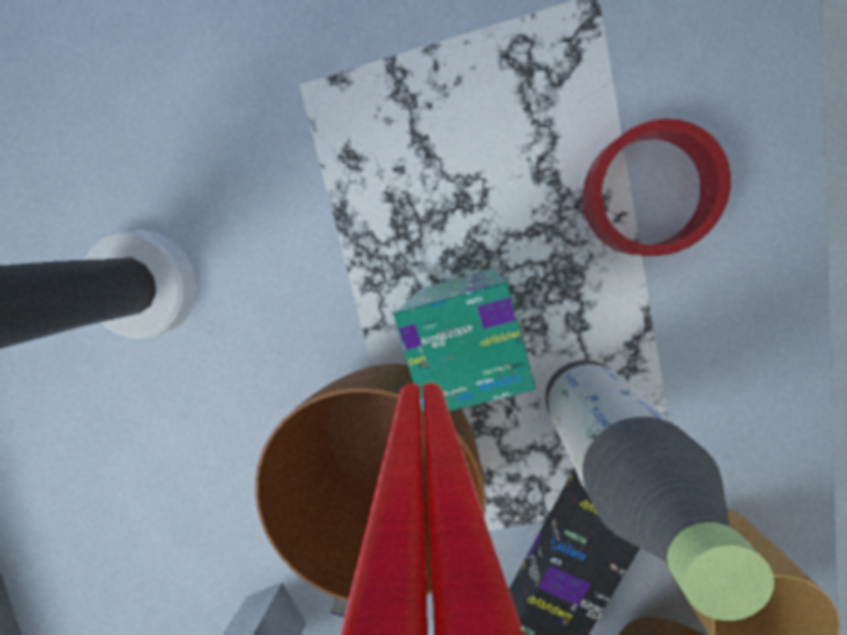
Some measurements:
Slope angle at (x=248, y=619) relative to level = 90 deg
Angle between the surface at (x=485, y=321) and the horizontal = 0 deg
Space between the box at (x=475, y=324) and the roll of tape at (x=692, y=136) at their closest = 8 cm
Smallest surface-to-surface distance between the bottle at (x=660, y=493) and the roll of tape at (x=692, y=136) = 9 cm
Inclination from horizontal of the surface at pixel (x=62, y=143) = 0 deg
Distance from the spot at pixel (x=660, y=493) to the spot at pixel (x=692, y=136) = 24 cm
